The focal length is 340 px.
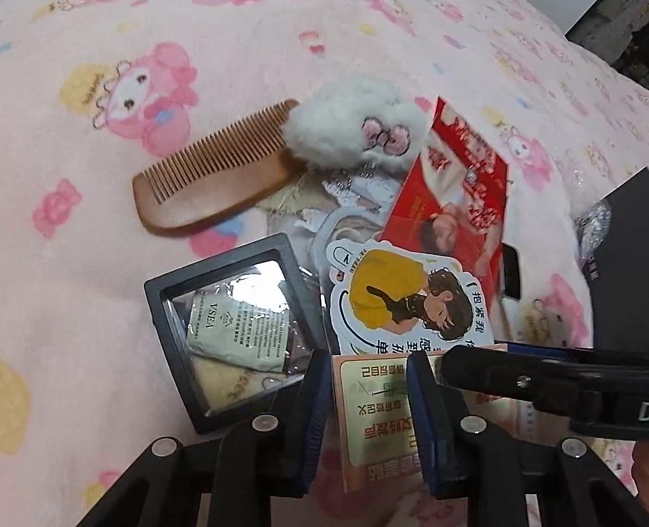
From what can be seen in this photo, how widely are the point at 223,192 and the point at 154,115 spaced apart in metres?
0.07

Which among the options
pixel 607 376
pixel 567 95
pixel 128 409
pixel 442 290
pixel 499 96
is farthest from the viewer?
pixel 567 95

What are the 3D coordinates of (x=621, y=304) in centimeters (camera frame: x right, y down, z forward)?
(25.1, 3.3, 20.4)

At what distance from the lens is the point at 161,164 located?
0.532 ft

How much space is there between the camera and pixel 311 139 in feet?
0.52

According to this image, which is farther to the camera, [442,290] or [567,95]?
[567,95]

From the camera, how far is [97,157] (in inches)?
5.79

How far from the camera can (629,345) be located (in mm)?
182

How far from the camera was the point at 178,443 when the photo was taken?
69mm

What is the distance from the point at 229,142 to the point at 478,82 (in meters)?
0.28

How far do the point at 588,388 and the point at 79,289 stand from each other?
7.80 inches

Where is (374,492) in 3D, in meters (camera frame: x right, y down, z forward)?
(0.020, 0.103, 0.126)

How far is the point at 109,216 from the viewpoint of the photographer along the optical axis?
144 millimetres

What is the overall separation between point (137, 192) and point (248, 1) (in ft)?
0.65

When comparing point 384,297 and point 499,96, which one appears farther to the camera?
point 499,96

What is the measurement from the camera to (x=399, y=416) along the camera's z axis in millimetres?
120

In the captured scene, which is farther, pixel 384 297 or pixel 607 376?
pixel 384 297

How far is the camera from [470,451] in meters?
0.07

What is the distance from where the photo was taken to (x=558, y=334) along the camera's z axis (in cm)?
20.1

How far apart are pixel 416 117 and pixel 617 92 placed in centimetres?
103.2

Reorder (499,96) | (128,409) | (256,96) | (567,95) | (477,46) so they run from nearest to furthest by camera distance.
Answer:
(128,409)
(256,96)
(499,96)
(477,46)
(567,95)

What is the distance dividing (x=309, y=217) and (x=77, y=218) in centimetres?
12.4

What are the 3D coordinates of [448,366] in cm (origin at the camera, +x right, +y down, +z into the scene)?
(5.0, 4.2, 12.7)
